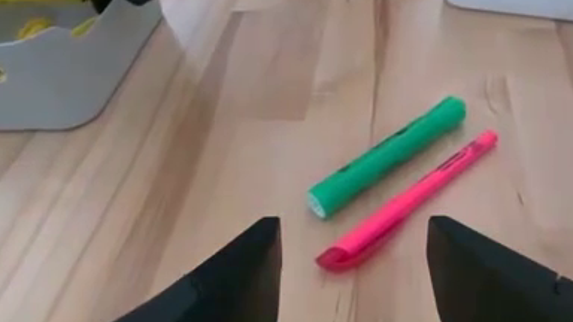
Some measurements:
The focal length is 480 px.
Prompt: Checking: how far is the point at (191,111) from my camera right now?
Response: It's 36.5 centimeters away.

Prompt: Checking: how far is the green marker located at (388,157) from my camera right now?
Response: It's 28.4 centimeters away.

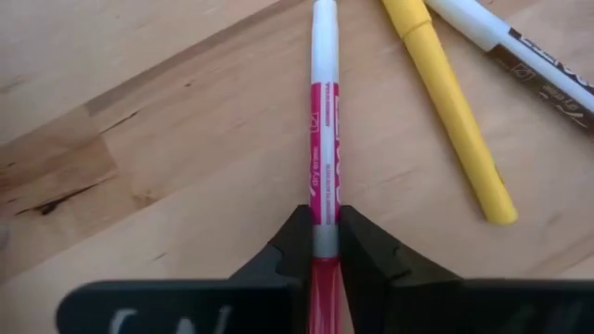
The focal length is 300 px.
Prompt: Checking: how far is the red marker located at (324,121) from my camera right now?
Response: It's 10.0 centimeters away.

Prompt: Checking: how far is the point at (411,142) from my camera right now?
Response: It's 10.4 centimeters away.

